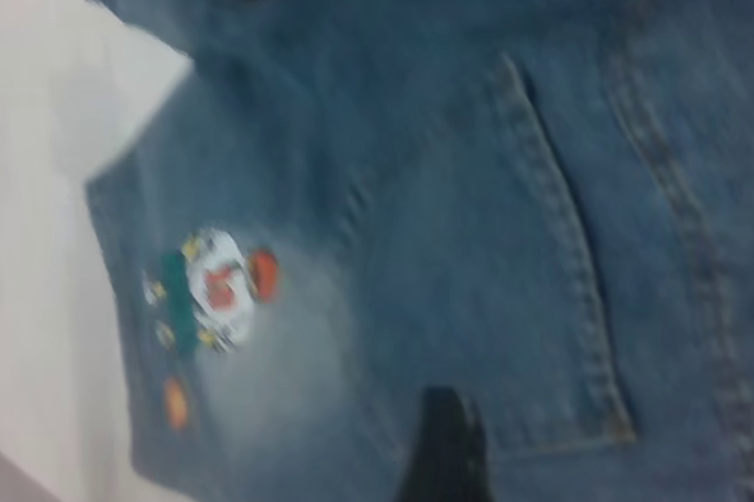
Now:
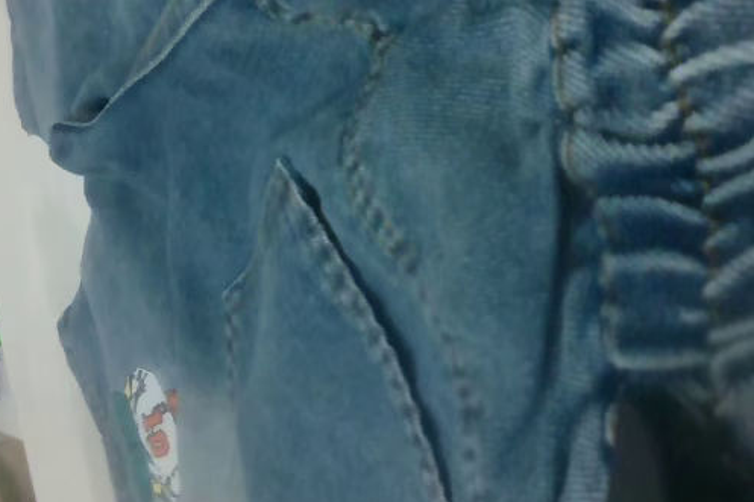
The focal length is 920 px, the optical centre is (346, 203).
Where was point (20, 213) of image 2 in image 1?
[29, 76]
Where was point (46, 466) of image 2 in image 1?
out of view
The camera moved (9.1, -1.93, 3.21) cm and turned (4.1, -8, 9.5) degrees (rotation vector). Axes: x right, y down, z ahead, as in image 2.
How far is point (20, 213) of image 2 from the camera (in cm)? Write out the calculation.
In image 1: (29, 76)
Lens distortion: small
Corrected for the turn = (29, 76) rotated by (-4.1, 8, -9.5) degrees = (157, 187)
Disparity in x = 157 - 20 = 137 px
Pixels from centre = 157 - 346 = -189 px
Depth = (focal length * move right - pixels from centre * move ahead) / disparity = (920 * 9.1 - (-189) * 3.21) / 137 = (8372 - (-606.69)) / 137 = 8978.69 / 137 = 65.5 cm
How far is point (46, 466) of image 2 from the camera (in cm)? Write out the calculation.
In image 1: out of view, so can't triangulate
Depth by eye ~ 77.9 cm
